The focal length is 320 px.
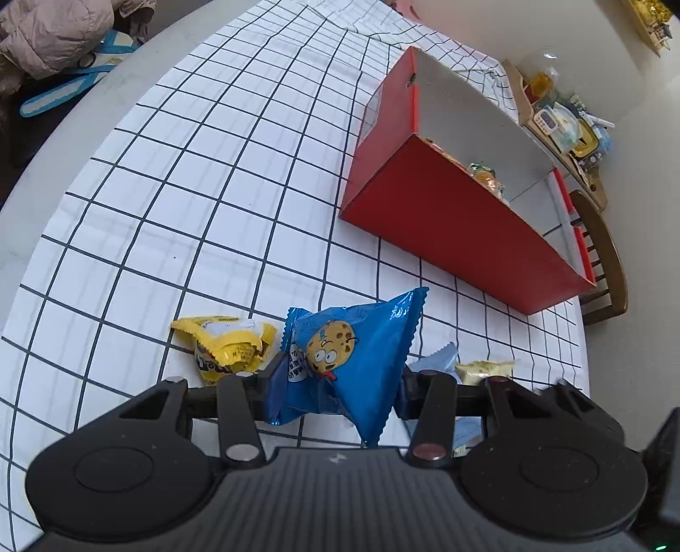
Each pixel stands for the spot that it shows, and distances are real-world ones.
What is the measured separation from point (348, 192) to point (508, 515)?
0.262 metres

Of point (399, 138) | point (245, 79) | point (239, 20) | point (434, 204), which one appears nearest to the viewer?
point (399, 138)

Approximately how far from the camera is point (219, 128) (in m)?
0.251

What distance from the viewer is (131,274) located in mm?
176

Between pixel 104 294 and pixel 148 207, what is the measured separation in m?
0.071

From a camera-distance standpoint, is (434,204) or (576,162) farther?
(576,162)

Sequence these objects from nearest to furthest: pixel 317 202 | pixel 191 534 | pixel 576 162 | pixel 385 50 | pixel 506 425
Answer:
1. pixel 191 534
2. pixel 506 425
3. pixel 317 202
4. pixel 385 50
5. pixel 576 162

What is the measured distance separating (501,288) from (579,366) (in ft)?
0.882

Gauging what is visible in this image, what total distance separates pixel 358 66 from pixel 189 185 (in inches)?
14.28

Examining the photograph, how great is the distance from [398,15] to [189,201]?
0.798 m

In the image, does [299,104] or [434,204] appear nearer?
[434,204]

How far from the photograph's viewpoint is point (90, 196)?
0.578 ft

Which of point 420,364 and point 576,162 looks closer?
point 420,364

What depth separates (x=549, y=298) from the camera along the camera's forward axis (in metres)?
0.307

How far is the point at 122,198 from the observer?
0.188 metres

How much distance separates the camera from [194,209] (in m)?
0.213

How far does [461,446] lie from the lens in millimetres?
219

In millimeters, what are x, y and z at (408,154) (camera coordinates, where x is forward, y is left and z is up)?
(196, -48, 85)

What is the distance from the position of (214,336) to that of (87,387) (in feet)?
0.299

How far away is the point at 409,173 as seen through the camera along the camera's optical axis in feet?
0.690

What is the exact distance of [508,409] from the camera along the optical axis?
2.87 inches

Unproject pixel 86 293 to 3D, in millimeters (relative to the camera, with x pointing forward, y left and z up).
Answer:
(156, 160, -7)

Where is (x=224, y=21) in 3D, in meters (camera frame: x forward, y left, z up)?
(0.327, 0.165, 0.386)
